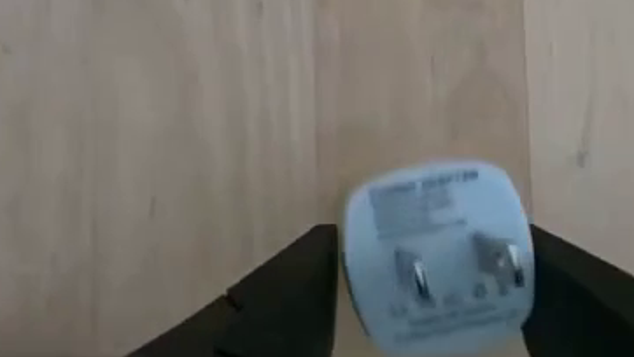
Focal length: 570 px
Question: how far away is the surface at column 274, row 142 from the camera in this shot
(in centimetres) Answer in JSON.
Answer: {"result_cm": 12.1}

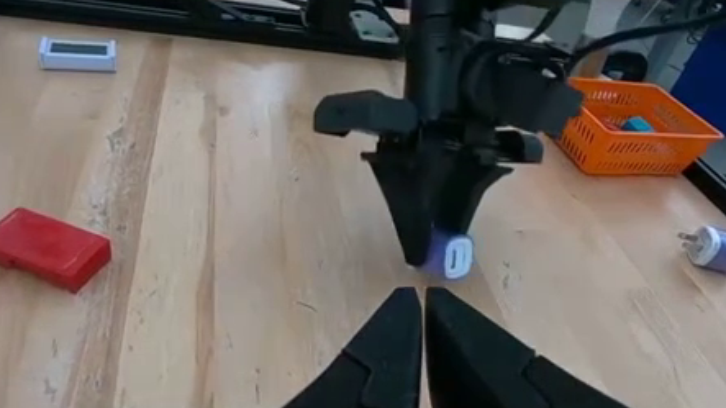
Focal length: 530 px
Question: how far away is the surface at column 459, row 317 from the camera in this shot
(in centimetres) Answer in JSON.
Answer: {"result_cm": 8.8}

